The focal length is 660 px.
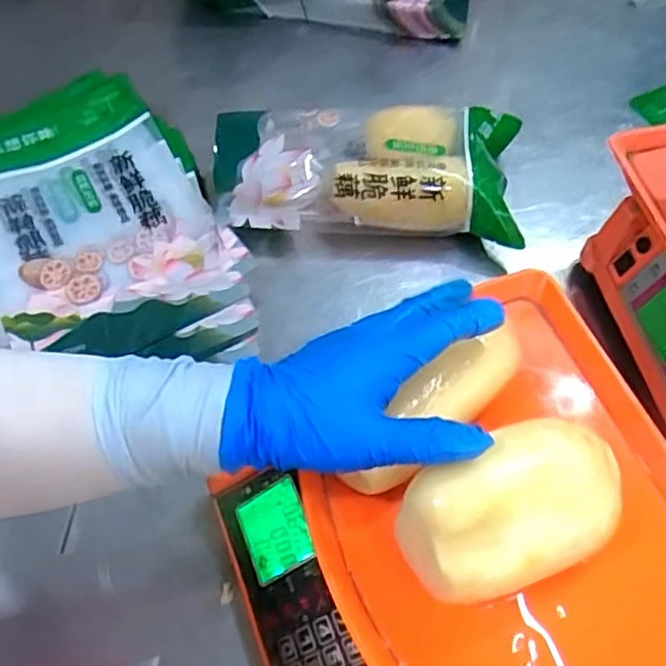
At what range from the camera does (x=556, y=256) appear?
2.155 feet

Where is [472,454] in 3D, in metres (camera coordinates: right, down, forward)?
(0.069, 0.060, 0.322)

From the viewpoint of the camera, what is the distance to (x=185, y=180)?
64.6 cm

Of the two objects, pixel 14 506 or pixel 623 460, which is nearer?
pixel 14 506

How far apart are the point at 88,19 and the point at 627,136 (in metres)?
0.816

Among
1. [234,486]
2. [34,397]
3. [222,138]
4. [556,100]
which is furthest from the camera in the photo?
[556,100]

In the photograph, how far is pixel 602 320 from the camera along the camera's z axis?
63.3 cm

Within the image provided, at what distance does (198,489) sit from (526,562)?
269 millimetres

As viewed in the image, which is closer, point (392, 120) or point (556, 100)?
point (392, 120)

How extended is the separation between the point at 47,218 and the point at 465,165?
1.272 ft

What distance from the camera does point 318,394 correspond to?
1.094ft

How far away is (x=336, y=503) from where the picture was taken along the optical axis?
393mm

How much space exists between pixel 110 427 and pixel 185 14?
70.5 cm

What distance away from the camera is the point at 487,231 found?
61.0 cm

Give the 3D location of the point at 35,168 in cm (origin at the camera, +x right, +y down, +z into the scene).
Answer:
(-28.7, -15.9, 64.0)

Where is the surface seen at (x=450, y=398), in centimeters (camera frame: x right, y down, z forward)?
(7.0, 3.9, 38.6)

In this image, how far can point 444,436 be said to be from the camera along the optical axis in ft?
1.050

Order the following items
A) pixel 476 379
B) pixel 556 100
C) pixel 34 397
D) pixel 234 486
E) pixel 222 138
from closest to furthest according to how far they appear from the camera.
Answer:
1. pixel 34 397
2. pixel 476 379
3. pixel 234 486
4. pixel 222 138
5. pixel 556 100

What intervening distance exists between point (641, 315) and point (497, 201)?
0.528 ft

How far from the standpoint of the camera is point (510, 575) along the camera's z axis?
328 millimetres

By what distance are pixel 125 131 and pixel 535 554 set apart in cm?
55.2

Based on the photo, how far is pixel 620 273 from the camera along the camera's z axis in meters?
0.578

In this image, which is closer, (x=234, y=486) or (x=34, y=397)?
(x=34, y=397)
